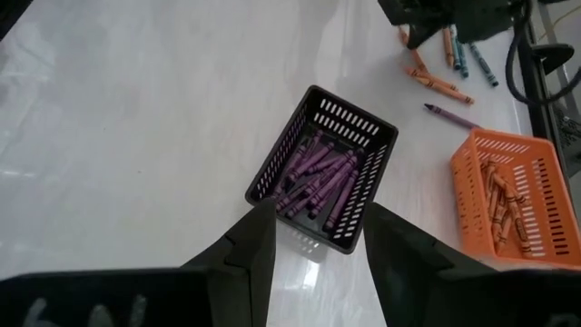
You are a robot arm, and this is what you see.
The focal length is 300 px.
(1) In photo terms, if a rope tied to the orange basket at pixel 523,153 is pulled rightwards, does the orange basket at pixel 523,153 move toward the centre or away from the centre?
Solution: away from the centre
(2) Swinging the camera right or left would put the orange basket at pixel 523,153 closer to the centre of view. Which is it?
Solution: right
